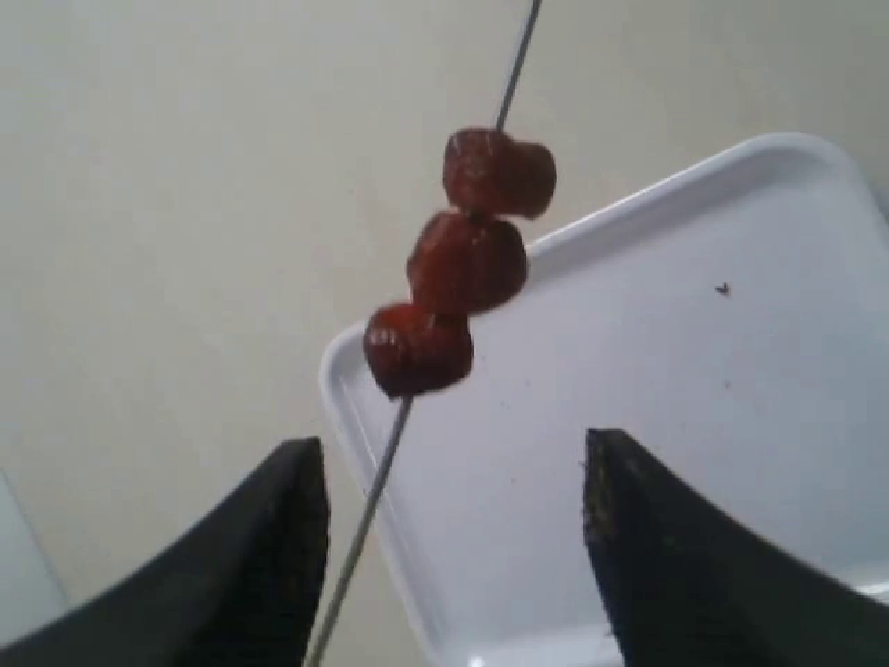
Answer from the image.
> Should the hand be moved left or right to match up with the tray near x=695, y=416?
Right, no doubt.
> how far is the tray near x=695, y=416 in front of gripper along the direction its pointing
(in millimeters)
Still 158 mm.
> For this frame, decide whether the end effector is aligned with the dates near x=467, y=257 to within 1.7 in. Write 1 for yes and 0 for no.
1
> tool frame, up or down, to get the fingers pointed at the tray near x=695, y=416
Go down.
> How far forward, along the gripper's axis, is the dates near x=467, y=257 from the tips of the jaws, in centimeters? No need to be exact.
Looks like 5 cm.
